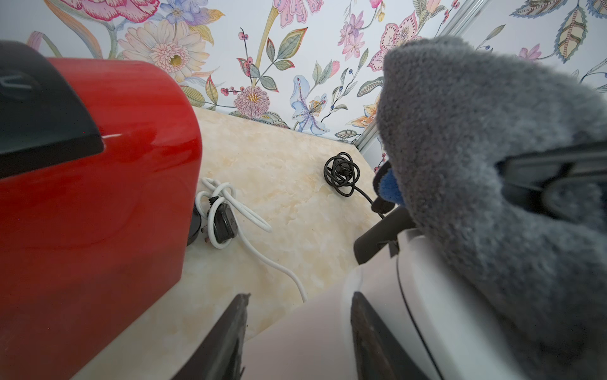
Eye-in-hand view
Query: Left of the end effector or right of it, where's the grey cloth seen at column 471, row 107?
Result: Should be right.
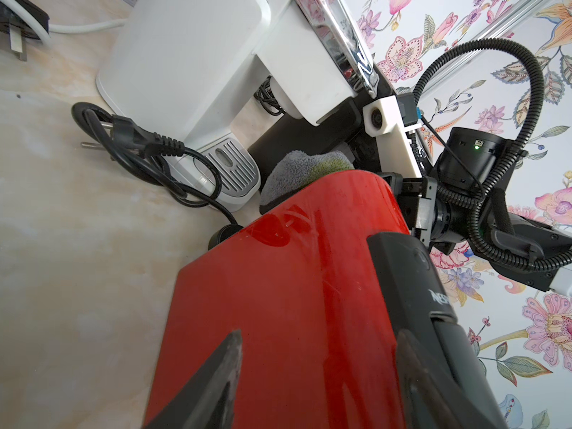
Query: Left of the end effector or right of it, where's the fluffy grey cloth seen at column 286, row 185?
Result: Should be left.
